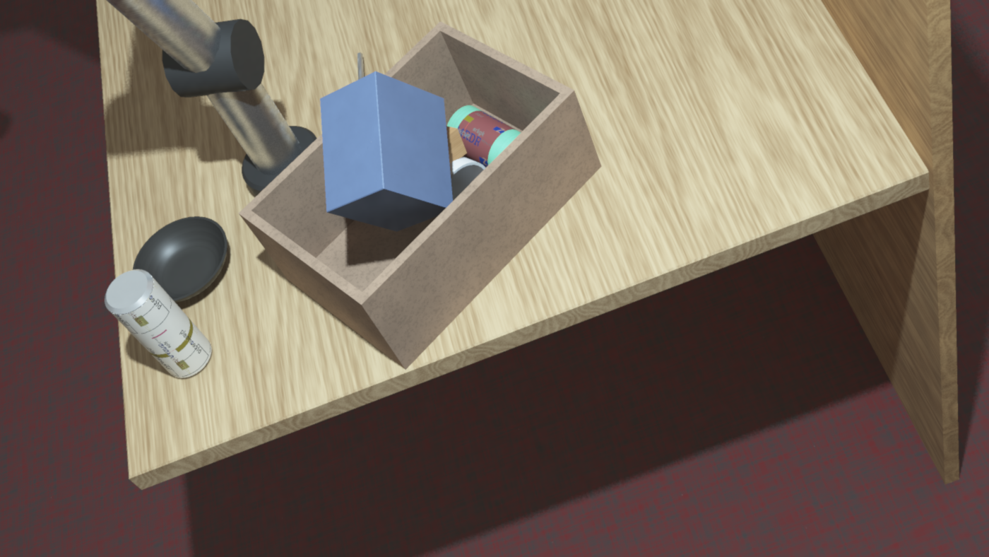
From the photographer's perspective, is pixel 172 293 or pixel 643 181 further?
pixel 172 293

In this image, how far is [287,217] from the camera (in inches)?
53.14

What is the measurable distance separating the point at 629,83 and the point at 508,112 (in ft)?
0.450

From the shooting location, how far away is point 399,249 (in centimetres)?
137.9

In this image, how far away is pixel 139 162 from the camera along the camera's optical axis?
5.200 feet

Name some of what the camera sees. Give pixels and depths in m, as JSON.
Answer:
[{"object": "can", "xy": [157, 323], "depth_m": 1.292}, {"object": "bowl", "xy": [184, 256], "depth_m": 1.466}]

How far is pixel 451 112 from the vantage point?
145.1 cm

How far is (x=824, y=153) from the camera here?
129.2 cm

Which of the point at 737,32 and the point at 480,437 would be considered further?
the point at 480,437

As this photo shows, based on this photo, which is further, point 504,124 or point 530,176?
point 504,124

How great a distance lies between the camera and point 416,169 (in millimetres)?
1243

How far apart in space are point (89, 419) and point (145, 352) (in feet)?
3.109

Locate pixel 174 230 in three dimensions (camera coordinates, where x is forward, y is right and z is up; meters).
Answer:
(1.469, -0.363, 0.054)

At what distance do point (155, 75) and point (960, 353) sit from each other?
3.889 ft

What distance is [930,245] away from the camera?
1.348m

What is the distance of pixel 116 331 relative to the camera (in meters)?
2.379

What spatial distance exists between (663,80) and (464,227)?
0.312 m

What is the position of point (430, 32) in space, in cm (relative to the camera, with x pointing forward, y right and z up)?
(138.2, -6.8, 26.2)
